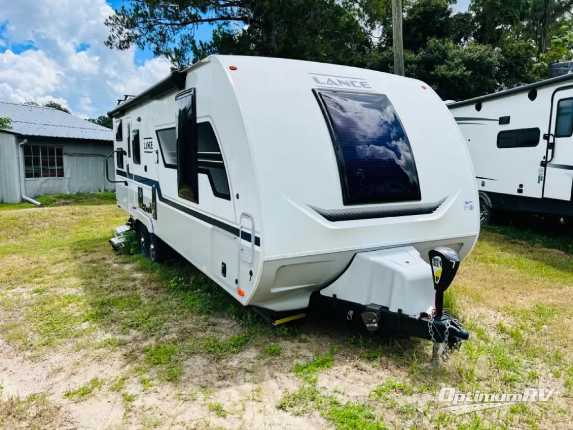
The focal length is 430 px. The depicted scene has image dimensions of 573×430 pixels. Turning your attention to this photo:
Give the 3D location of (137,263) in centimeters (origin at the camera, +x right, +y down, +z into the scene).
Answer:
(-232, 76, 672)

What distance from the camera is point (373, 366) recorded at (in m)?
3.43

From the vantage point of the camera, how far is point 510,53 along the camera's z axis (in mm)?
19016

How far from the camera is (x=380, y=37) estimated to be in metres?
20.2

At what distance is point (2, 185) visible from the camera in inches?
586

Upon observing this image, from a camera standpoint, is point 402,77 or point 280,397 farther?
point 402,77

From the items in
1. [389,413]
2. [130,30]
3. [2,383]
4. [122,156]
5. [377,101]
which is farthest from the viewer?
[130,30]

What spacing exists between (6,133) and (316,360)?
15.2 metres

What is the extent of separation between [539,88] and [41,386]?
28.2 feet

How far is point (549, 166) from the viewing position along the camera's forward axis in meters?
7.61

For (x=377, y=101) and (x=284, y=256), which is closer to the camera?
(x=284, y=256)

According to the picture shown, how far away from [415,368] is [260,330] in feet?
4.70

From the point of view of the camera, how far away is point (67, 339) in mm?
4094

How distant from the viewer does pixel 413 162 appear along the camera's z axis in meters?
3.97

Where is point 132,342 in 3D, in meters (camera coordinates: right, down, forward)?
(-1.42, 1.18, 3.99)

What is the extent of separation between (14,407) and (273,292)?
200 cm

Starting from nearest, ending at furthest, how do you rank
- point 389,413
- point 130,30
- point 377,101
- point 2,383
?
point 389,413, point 2,383, point 377,101, point 130,30

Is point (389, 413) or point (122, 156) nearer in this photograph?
point (389, 413)

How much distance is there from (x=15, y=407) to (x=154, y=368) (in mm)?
962

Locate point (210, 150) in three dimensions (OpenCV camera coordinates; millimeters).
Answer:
(-714, -601, 4027)

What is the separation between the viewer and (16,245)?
841 cm

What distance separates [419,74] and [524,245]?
13.3 m

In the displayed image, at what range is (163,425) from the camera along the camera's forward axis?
279 centimetres
